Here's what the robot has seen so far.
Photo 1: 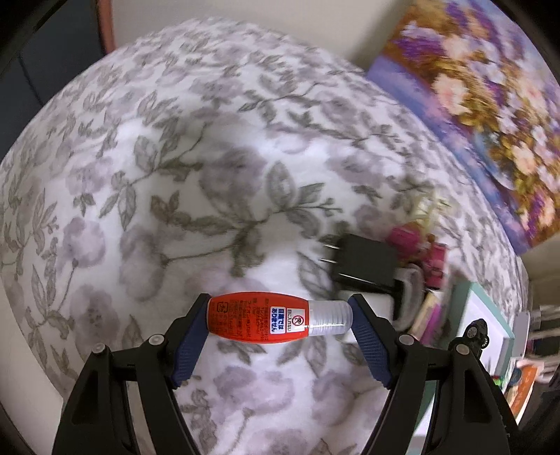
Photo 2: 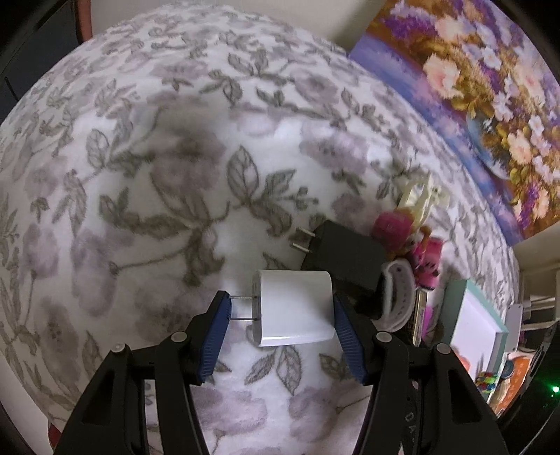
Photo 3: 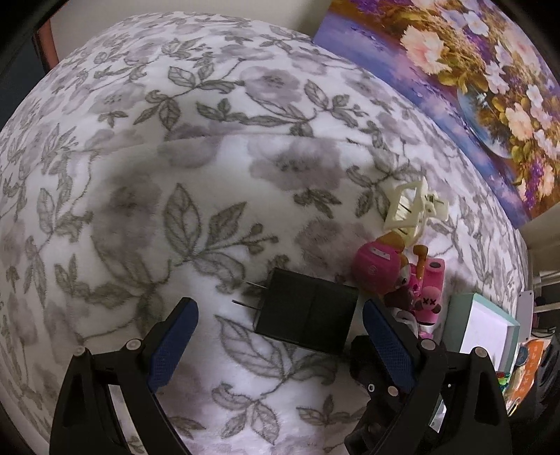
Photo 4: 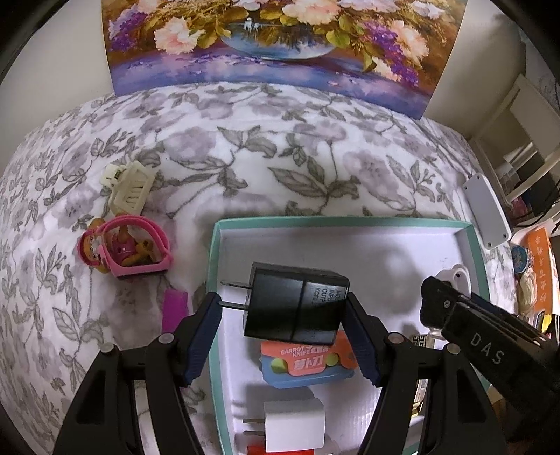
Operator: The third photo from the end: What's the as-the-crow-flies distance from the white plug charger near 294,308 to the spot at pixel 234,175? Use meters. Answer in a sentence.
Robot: A straight line from the white plug charger near 294,308 to the spot at pixel 234,175 would be 0.11 m long.
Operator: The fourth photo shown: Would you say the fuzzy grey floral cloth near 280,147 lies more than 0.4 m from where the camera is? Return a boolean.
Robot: False
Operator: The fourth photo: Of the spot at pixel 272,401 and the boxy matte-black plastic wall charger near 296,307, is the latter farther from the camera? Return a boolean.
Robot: False
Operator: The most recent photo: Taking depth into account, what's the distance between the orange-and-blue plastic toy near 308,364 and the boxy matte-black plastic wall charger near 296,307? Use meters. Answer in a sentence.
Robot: The orange-and-blue plastic toy near 308,364 and the boxy matte-black plastic wall charger near 296,307 sit about 0.06 m from each other.
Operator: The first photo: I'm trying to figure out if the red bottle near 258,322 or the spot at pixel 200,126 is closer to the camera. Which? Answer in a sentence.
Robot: Of the red bottle near 258,322 and the spot at pixel 200,126, the shallower in depth is the red bottle near 258,322.
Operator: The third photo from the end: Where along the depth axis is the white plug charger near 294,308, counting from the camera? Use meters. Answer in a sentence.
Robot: The distance from the camera to the white plug charger near 294,308 comes out to 0.11 m.
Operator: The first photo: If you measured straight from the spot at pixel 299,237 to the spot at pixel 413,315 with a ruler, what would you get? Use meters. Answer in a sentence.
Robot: The straight-line distance between the spot at pixel 299,237 and the spot at pixel 413,315 is 0.14 m.
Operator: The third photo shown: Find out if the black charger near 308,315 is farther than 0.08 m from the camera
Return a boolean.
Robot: True
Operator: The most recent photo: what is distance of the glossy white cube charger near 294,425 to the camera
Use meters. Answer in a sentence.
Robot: Relative to the camera, the glossy white cube charger near 294,425 sits at a depth of 0.11 m.
